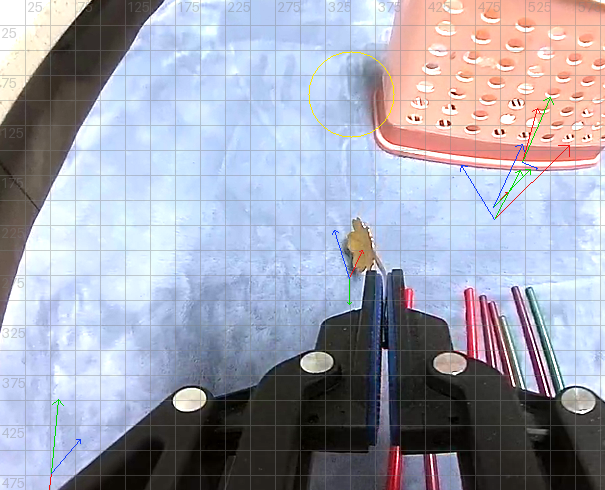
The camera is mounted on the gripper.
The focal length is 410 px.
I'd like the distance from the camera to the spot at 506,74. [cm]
19 cm.
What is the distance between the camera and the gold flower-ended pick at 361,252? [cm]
23 cm.
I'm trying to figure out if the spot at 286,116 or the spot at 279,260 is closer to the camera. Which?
The spot at 279,260.
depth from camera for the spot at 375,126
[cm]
27 cm.
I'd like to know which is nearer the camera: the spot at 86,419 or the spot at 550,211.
The spot at 86,419.
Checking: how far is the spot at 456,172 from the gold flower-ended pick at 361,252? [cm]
9 cm.
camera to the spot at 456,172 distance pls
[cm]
26 cm.
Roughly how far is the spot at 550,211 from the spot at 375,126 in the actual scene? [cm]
14 cm.
